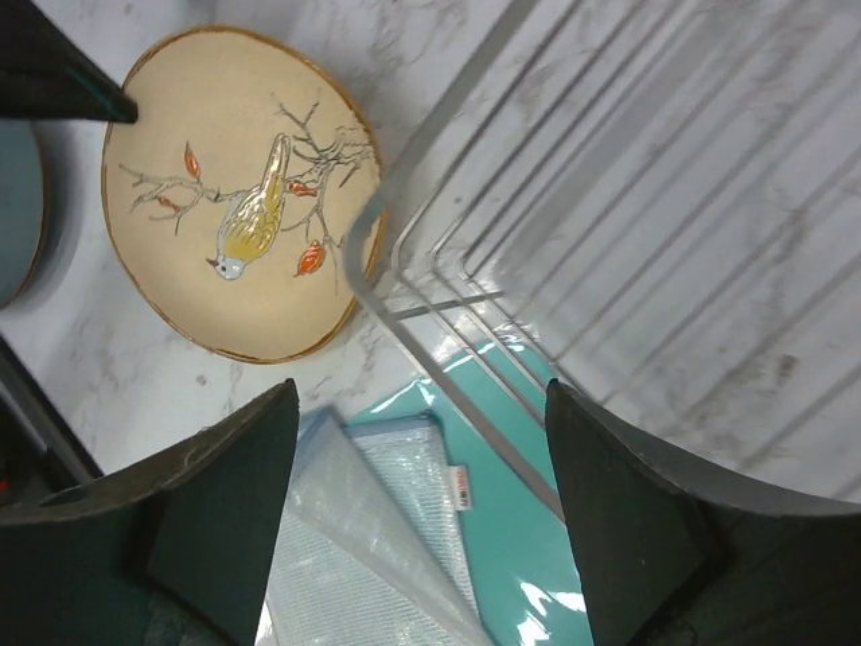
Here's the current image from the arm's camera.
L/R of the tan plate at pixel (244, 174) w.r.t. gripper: Left.
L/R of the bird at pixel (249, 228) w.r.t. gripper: Left.
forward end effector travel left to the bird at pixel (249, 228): 0.18 m.
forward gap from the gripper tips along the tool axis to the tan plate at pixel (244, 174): 0.20 m.
